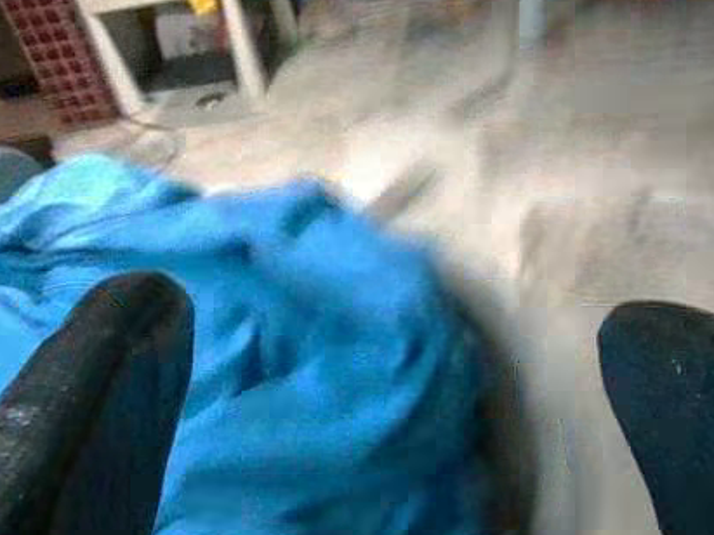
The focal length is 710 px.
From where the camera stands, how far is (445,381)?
8.94 inches

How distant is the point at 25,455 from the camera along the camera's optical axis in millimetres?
59

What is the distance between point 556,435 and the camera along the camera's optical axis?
26.6cm

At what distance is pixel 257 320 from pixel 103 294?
0.456 ft

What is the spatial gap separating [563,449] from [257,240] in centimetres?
13.6

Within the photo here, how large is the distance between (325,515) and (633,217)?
119.6 cm

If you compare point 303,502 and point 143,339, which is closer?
point 143,339

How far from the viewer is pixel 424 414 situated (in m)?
0.22

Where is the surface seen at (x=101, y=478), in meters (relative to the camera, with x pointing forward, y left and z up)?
(0.067, 0.025, -0.020)

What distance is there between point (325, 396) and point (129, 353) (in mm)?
133

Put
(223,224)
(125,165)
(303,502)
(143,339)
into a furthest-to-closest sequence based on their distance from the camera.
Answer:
(125,165) > (223,224) > (303,502) > (143,339)

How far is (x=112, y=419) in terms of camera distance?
0.07 metres

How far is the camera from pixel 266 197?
25.5 cm

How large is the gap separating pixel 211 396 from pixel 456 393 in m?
0.08

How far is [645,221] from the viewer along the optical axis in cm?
125.1

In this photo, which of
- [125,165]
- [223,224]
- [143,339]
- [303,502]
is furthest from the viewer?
[125,165]

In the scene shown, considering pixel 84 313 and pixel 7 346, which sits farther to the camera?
pixel 7 346

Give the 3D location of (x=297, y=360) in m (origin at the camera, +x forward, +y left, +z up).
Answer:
(0.218, 0.018, -0.029)

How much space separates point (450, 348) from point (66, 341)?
172mm

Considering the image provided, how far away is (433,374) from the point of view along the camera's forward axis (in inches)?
8.68

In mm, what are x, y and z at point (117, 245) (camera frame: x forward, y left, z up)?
(255, 87, 8)

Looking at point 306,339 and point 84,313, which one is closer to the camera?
point 84,313

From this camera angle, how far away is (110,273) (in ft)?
0.84
